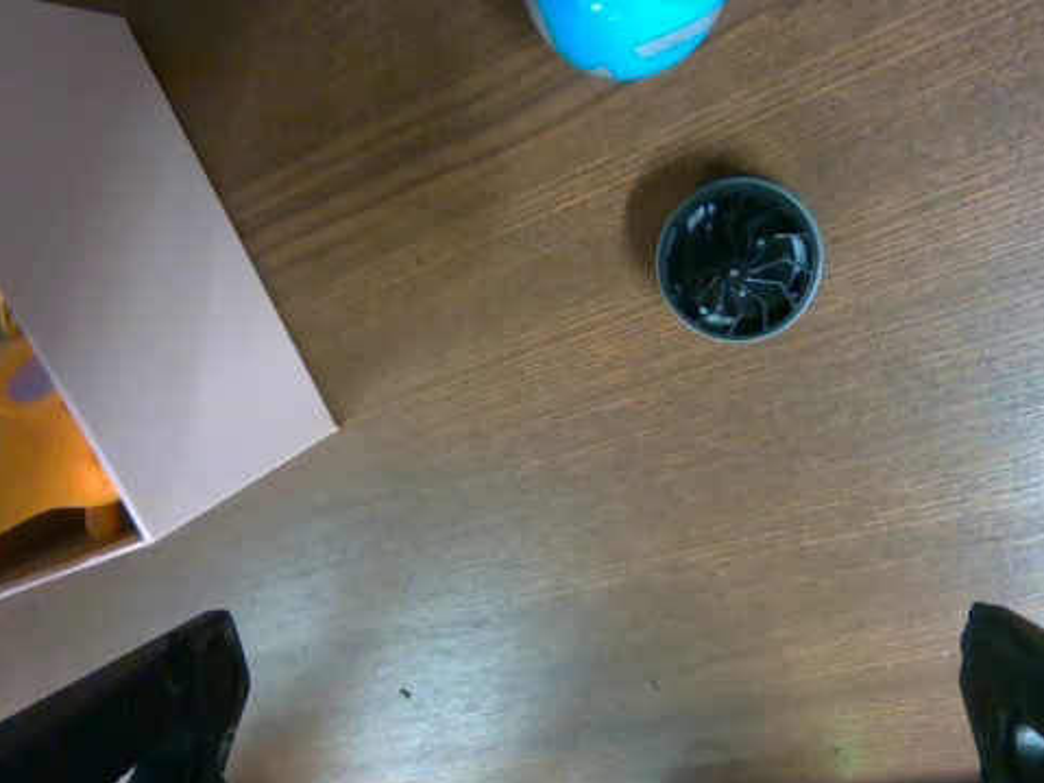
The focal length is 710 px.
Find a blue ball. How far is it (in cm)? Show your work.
Location: (622, 40)
Endpoints: (548, 40), (702, 40)
Apparent span = 702 - 548 = 154 px
Real span ≈ 4.5 cm
Distance from the camera = focal length × real span / apparent span = 710 × 4.5 / 154 = 20.7 cm
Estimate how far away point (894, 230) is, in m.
0.235
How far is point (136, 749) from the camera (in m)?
0.076
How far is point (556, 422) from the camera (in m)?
0.292
